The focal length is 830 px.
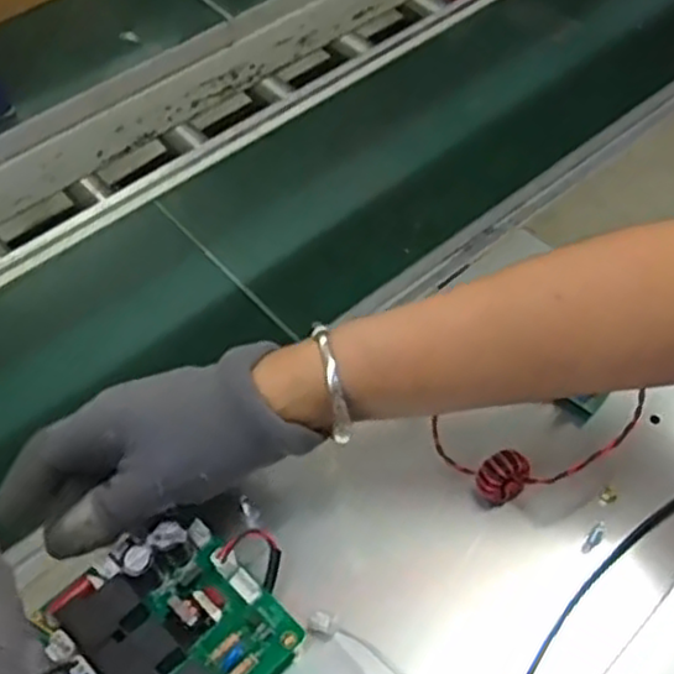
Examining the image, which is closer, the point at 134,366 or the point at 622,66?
the point at 134,366

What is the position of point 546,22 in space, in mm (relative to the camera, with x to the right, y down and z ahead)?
(323, -485, 1281)

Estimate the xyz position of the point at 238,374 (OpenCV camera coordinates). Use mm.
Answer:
(-43, 16, 370)

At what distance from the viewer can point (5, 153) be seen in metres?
0.533

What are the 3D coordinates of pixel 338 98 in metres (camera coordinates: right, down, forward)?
(0.002, -0.340, 1.195)

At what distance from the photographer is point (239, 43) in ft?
1.967

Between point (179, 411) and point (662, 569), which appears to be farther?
point (662, 569)

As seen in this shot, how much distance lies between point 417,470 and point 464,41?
954mm

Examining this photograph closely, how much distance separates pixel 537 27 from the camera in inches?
50.15

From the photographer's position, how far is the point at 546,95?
4.280ft

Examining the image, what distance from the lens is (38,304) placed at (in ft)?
3.358

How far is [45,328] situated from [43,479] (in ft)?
2.149

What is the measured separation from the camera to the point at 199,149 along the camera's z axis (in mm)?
1107

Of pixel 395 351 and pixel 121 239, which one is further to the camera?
pixel 121 239

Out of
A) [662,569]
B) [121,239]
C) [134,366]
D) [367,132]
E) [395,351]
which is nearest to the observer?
[395,351]

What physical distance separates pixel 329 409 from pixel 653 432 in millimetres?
211

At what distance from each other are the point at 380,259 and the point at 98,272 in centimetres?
34.8

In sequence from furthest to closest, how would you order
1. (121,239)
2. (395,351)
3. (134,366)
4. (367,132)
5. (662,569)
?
(367,132)
(121,239)
(134,366)
(662,569)
(395,351)

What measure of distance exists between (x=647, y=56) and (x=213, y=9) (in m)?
0.903

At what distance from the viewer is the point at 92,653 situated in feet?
1.224

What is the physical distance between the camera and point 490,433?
0.491m

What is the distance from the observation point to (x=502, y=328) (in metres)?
0.369

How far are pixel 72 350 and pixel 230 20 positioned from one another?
0.492 m
